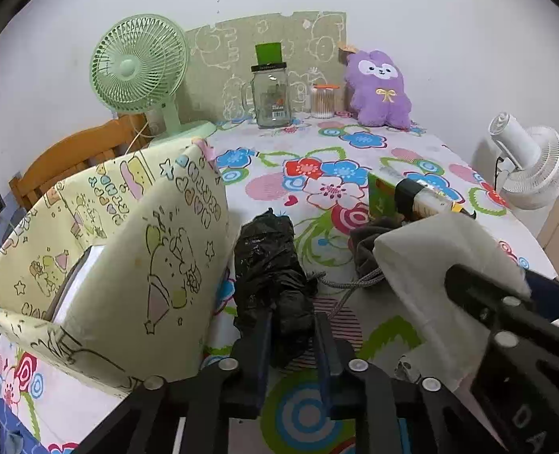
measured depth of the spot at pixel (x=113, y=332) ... 6 centimeters
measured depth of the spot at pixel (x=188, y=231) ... 13 centimeters
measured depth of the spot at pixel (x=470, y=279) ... 8 centimeters
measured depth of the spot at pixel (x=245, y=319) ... 13 centimeters
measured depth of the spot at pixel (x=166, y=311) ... 10 centimeters
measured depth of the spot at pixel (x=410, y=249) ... 11 centimeters
